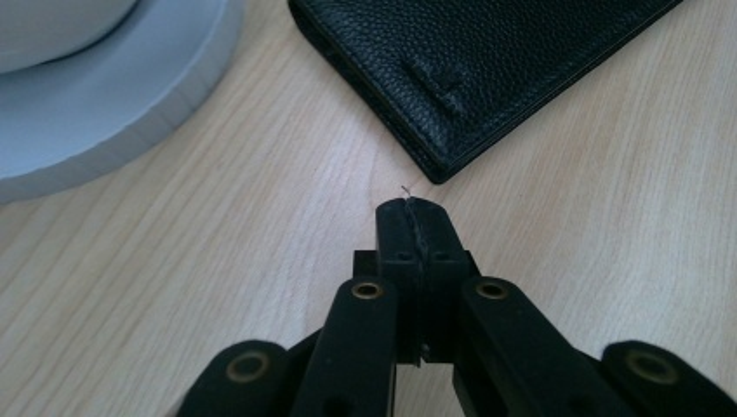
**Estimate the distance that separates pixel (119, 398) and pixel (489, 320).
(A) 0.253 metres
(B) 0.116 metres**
(B) 0.116 metres

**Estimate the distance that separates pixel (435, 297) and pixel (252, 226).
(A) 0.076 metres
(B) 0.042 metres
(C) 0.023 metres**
(A) 0.076 metres

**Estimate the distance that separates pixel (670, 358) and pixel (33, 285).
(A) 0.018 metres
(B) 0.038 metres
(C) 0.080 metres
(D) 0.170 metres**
(D) 0.170 metres

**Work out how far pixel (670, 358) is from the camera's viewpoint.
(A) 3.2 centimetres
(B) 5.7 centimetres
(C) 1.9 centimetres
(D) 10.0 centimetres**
(B) 5.7 centimetres

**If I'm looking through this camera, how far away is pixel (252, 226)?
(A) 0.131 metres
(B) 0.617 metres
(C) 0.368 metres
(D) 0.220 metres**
(A) 0.131 metres

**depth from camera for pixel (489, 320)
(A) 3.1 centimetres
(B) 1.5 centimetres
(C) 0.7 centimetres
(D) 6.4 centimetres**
(D) 6.4 centimetres

